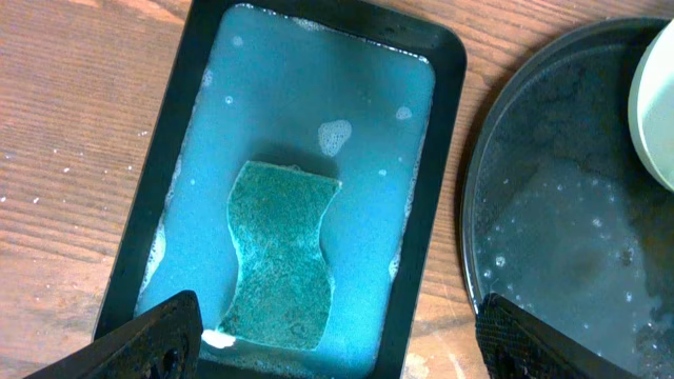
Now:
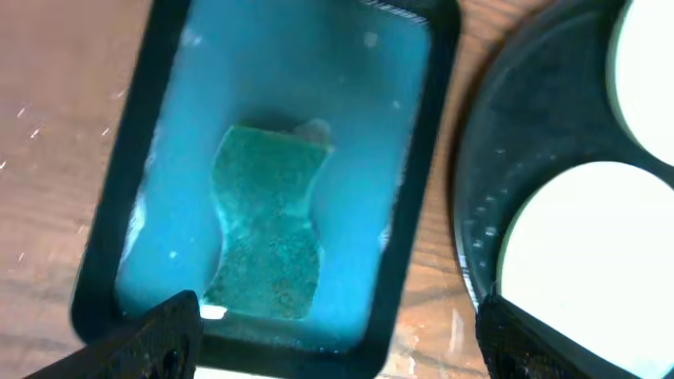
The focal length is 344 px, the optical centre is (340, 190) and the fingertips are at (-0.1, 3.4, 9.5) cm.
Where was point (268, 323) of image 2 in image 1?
[280, 353]
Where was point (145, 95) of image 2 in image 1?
[170, 133]
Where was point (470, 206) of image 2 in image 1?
[477, 234]
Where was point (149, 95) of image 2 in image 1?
[172, 133]
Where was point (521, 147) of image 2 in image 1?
[527, 177]
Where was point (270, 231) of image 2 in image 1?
[283, 262]
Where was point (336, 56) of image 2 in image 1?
[345, 93]
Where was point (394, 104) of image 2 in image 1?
[400, 139]
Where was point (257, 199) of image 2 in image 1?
[270, 231]
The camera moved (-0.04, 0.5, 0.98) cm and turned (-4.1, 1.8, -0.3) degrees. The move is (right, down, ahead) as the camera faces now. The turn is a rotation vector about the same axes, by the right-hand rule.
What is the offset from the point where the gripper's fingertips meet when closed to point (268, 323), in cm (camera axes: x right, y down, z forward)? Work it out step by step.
In image 1: (280, 353)
Lens distortion: small
With the camera's turn undone = (280, 353) rotated by (4.1, -1.8, 0.3) degrees = (270, 324)
Parallax in x = 270 − 268 = 2 px, too small to triangulate
Depth by eye ≈ 23.9 cm
Right of the camera = (x − centre x) × depth / focal length = (268 − 340) × 23.9 / 344 = -5.0 cm
Down from the camera = (y − centre y) × depth / focal length = (323 − 190) × 23.9 / 344 = 9.2 cm
Offset = (right, down, depth) − fingertips = (-5.0, 9.2, 23.9) − (-0.1, 3.4, 9.5) = (-4.9, 5.8, 14.4) cm
Between the fingers? no
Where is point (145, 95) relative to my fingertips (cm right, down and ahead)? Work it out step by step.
In image 1: (170, 133)
Lens distortion: small, but the shift is too small to rely on once the turn is undone
Depth by eye ≈ 20.7 cm
Right of the camera ≈ -11.9 cm
Down from the camera ≈ -5.8 cm
Offset = (right, down, depth) − fingertips = (-11.9, -5.8, 20.7) − (-0.1, 3.4, 9.5) = (-11.8, -9.2, 11.2) cm
Between the fingers? no
